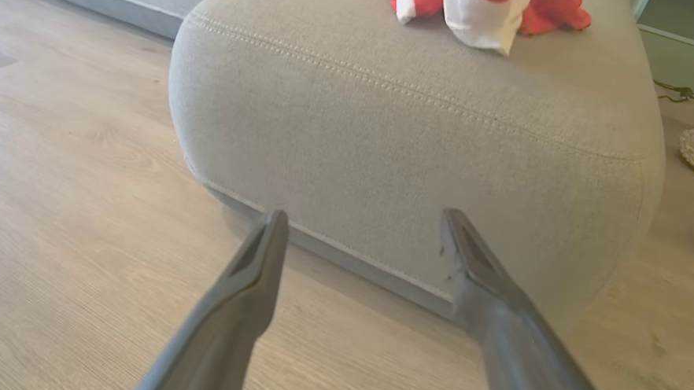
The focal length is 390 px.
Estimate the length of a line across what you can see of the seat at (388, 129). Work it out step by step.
Physical size ≈ 55.8 cm
Opposite edges: (172, 114), (664, 149)
Size in pixels = sqrt((664 - 172)^2 + (149 - 114)^2) = 493 px
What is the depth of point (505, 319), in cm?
7.1
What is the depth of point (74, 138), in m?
0.757
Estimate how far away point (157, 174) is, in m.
0.716
